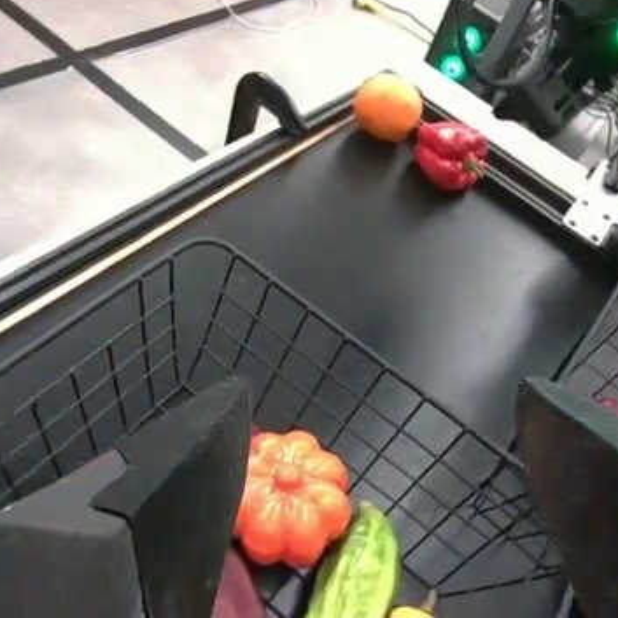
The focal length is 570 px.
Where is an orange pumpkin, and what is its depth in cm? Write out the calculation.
Location: (294, 506)
Edge pixels: (285, 561), (310, 434)
Apparent span = √((310 - 285)² + (561 - 434)²) = 129 px
True span ≈ 7.6 cm
Distance from the camera = focal length · true span / apparent span = 570 · 7.6 / 129 = 33.6 cm
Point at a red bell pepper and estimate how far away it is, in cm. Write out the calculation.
Location: (450, 147)
Edge pixels: (416, 150), (485, 161)
Apparent span = √((485 - 416)² + (161 - 150)²) = 70 px
True span ≈ 8.1 cm
Distance from the camera = focal length · true span / apparent span = 570 · 8.1 / 70 = 66.0 cm
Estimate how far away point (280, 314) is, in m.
0.48
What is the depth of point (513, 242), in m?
0.64
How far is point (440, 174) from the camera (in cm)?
64.3
